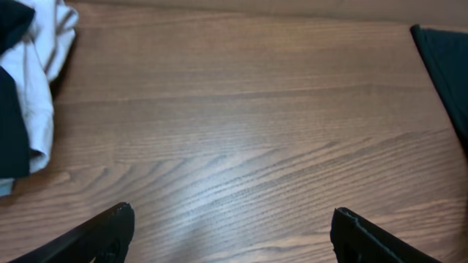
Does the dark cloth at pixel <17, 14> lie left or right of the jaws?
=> left
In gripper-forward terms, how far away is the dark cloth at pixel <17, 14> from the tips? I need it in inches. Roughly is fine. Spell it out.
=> seven inches
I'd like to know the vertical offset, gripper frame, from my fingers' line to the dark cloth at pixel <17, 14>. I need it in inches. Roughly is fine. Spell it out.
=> up: three inches
